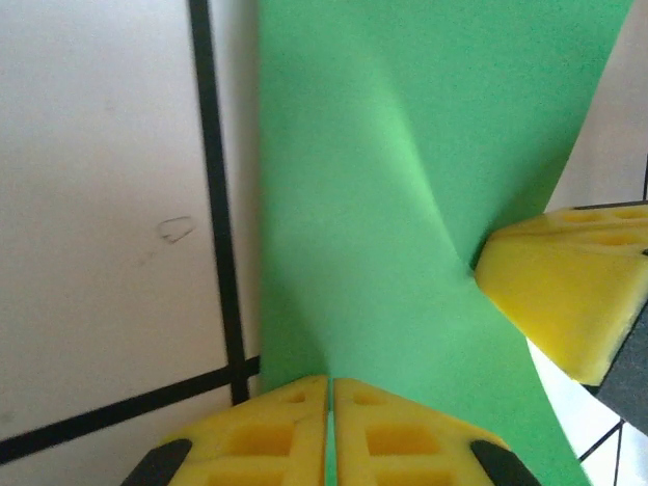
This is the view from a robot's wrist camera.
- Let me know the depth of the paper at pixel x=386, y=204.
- 0.096 m.
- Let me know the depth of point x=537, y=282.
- 0.103 m.
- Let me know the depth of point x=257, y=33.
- 0.075 m.
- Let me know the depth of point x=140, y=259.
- 0.069 m.
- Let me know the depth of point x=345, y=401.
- 0.077 m.
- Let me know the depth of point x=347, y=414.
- 0.072 m.
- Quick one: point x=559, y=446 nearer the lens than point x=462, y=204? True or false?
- False.
